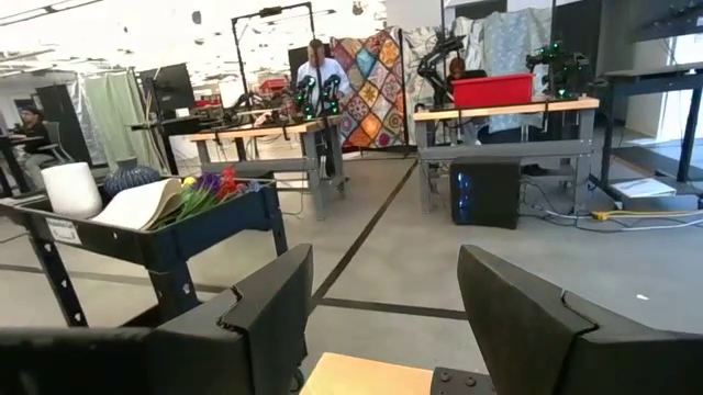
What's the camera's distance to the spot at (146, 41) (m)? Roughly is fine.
3.7 m
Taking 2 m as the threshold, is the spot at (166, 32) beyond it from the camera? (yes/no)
yes
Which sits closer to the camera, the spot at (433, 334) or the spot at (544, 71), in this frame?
the spot at (433, 334)
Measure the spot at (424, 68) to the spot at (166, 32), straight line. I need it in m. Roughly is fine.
2.7 m
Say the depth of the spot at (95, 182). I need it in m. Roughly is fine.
1.3 m
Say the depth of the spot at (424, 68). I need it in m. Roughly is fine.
2.9 m
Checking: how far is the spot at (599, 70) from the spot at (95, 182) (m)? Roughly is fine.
3.3 m
